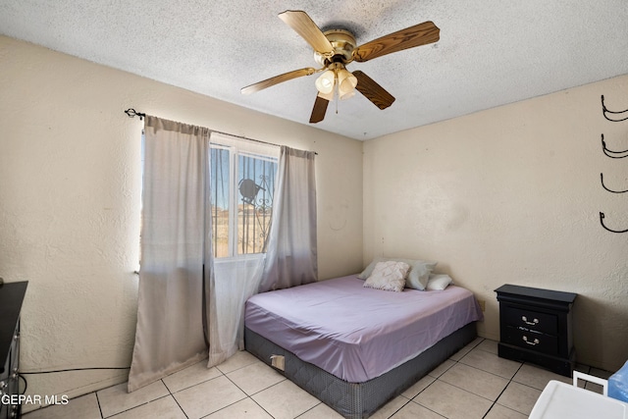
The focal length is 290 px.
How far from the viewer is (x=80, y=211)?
2119 millimetres

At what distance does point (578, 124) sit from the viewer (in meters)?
2.56

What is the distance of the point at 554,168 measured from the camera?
2.68m

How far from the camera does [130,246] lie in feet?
7.59

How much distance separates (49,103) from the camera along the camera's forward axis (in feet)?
6.63

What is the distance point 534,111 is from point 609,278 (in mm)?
1622

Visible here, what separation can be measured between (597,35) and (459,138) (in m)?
1.50

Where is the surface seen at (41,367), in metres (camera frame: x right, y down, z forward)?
(-1.86, 1.08, 1.95)

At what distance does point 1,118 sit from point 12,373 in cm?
156

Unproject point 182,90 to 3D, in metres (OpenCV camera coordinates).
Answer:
(-1.21, -1.09, 2.62)

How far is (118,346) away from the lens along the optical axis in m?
2.24

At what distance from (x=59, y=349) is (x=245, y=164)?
2.07m

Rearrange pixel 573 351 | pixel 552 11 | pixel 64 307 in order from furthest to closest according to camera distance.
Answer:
1. pixel 573 351
2. pixel 64 307
3. pixel 552 11

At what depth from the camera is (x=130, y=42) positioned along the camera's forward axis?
6.35 ft

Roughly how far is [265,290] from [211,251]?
767 millimetres

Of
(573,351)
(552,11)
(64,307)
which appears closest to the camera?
(552,11)

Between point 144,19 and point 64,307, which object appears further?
point 64,307

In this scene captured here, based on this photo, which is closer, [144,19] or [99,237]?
[144,19]

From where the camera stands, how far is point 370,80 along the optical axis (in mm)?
1850

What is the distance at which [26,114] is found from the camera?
194 cm

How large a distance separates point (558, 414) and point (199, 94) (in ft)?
10.3

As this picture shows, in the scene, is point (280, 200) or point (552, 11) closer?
point (552, 11)

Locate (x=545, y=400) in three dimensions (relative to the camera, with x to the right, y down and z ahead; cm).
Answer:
(77, 64, 96)
